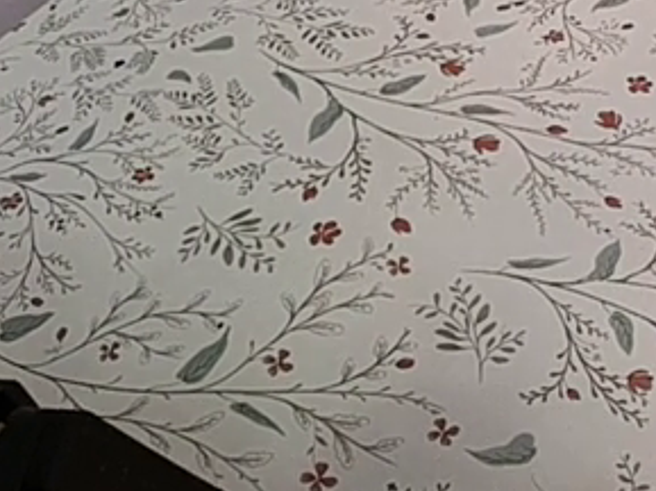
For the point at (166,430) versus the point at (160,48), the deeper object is the point at (160,48).
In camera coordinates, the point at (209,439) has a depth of 32.9 cm.
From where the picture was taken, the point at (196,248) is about 40.7 cm away.
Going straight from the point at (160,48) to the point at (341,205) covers 22.7 cm.
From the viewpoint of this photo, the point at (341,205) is 41.2 cm away.
